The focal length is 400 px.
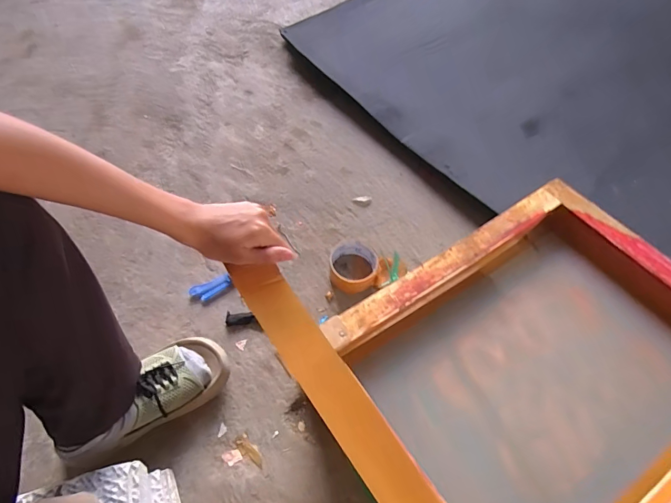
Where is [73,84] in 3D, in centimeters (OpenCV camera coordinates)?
(-60.5, -38.5, 87.7)

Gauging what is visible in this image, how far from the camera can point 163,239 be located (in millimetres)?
757

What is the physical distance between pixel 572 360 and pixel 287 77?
1.020m

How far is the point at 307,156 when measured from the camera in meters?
0.998

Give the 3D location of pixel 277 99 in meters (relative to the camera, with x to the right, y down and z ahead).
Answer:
(-0.169, -0.432, 1.131)

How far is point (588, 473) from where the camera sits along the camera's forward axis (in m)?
0.491

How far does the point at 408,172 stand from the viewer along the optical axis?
1.032 meters

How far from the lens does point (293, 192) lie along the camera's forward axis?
2.999 feet

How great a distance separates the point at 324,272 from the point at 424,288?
0.260m

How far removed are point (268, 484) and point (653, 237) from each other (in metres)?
0.998

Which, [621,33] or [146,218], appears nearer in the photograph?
[146,218]

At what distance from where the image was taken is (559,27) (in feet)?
4.646

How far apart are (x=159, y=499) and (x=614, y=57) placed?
5.578ft

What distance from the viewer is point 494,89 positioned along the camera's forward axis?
46.20 inches

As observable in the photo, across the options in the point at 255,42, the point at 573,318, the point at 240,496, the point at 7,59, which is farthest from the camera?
the point at 255,42

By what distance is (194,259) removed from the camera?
0.752 m

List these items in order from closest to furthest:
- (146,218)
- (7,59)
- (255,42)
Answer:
(146,218) → (7,59) → (255,42)

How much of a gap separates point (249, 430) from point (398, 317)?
0.291 meters

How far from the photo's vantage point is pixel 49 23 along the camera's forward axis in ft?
3.122

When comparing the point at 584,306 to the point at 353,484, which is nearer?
the point at 353,484

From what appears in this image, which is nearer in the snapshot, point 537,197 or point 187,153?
point 537,197

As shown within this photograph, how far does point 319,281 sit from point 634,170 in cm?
84.1

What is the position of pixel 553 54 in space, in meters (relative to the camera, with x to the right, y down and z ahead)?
(0.667, -0.609, 1.319)
